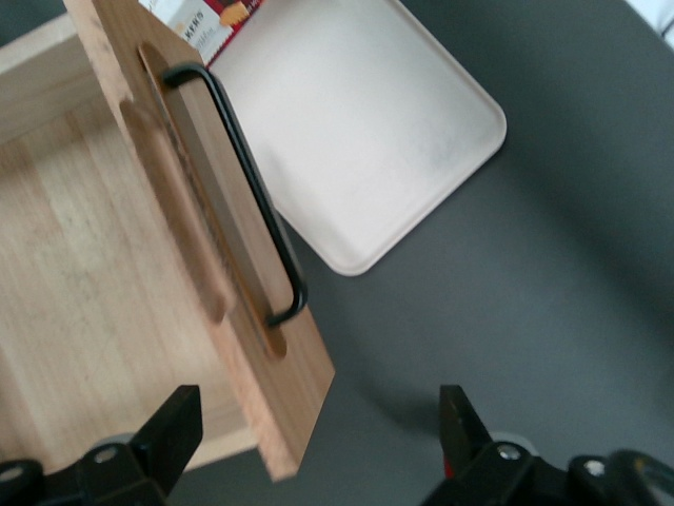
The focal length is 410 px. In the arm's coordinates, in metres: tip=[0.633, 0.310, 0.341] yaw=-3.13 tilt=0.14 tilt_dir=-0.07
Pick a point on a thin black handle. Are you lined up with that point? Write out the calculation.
Thin black handle: pixel (183, 73)
Going straight down, the gripper lands at: (374, 263)
Error right in the picture ≈ -0.080 m
Error up in the picture ≈ 0.142 m
Picture right, in the arm's axes = (cos(yaw), sin(yaw)) = (cos(-3.13), sin(-3.13)) = (-1.000, -0.012)
Picture up, in the arm's axes = (-sin(yaw), cos(yaw)) = (0.012, -1.000)
Move = error right × picture right + error up × picture up = -0.080 × (-1.000, -0.012) + 0.142 × (0.012, -1.000) = (0.082, -0.141) m
Target = tip + move = (0.633, 0.310) + (0.082, -0.141) = (0.715, 0.169) m
Distance to move = √(0.082² + (-0.141)²) = 0.163 m
Lined up (within 0.02 m)? 0.163 ≥ 0.02, so no
